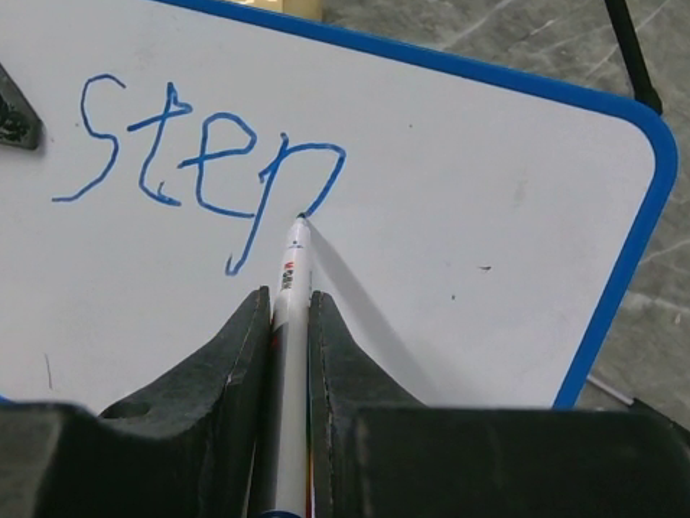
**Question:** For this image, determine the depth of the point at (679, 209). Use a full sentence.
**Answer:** The point at (679, 209) appears at a camera distance of 46.1 cm.

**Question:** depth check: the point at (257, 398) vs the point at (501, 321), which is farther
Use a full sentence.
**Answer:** Ranking the point at (257, 398) and the point at (501, 321) by depth, the farther comes out as the point at (501, 321).

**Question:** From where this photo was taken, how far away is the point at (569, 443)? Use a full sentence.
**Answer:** The point at (569, 443) sits 3.5 cm from the camera.

